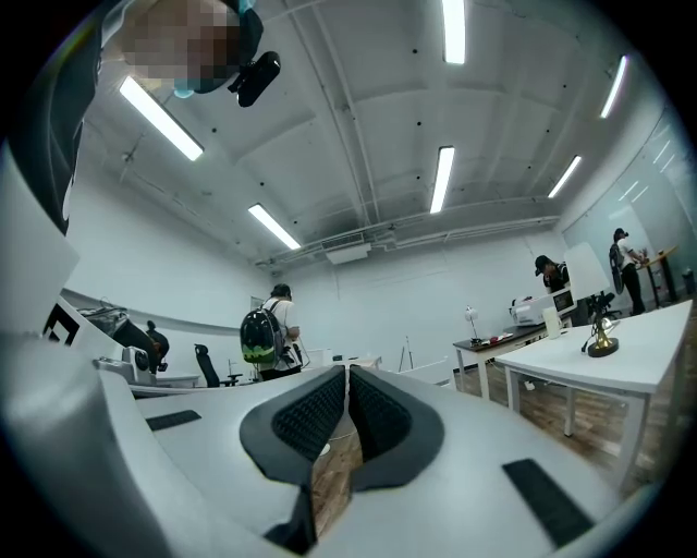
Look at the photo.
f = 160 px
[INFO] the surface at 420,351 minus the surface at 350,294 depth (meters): -0.70
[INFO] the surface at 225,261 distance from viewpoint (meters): 2.75
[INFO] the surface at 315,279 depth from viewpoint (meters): 3.99
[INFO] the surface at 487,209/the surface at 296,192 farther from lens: surface at 487,209
